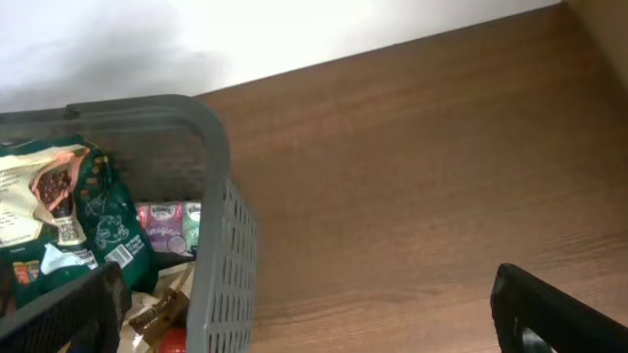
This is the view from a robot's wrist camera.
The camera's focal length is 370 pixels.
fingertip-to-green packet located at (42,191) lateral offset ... left 30.5 cm
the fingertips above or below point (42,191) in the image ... below
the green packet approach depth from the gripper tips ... 28.3 cm
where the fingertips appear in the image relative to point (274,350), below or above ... above
